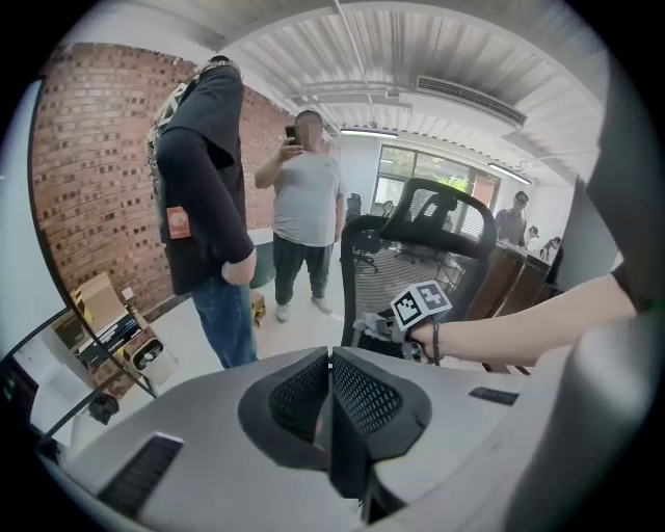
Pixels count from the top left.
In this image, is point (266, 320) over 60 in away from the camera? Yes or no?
No

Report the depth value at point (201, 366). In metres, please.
Close to 0.800 m.

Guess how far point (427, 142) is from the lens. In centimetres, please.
It's roughly 247.4 cm from the lens.

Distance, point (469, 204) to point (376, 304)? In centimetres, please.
~36.4 cm

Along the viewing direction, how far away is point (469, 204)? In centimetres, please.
Looks like 30.1 cm.

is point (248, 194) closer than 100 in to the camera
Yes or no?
Yes

